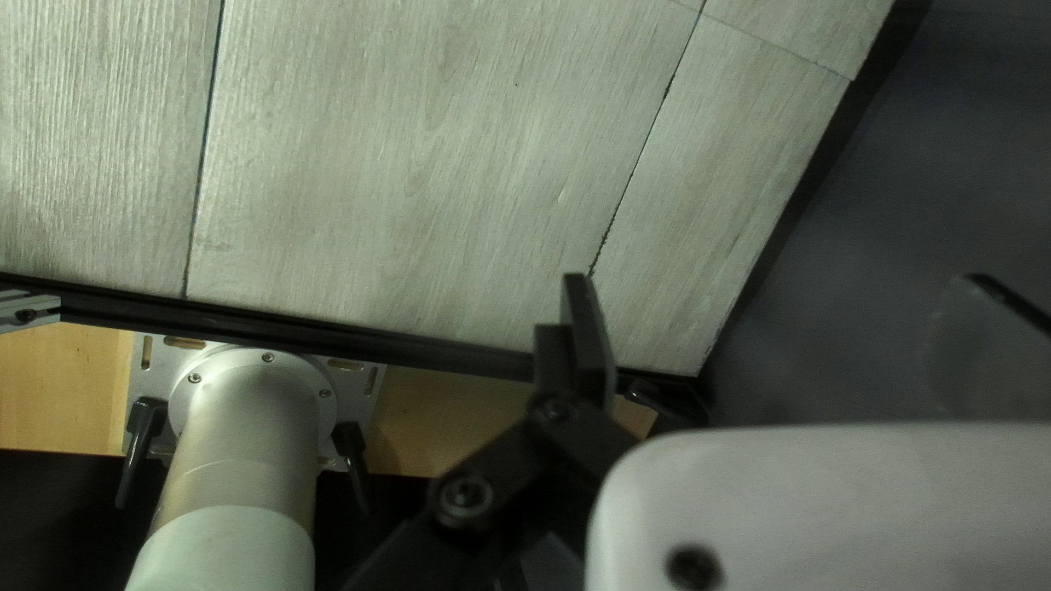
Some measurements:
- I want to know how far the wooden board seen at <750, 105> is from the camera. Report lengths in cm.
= 46.6
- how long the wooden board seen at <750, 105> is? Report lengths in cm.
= 29.5
